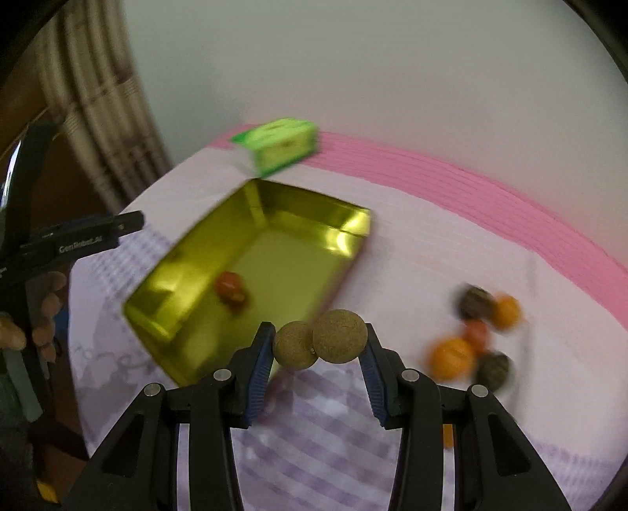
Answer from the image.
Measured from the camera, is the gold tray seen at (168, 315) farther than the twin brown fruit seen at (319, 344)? Yep.
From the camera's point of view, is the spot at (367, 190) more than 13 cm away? Yep.
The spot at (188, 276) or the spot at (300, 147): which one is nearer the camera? The spot at (188, 276).
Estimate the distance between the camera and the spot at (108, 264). 29.9 cm.
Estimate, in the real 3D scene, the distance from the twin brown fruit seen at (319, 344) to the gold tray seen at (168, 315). 21.7 cm.
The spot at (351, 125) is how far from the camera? 43.4 cm.
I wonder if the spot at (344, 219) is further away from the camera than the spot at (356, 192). Nope.
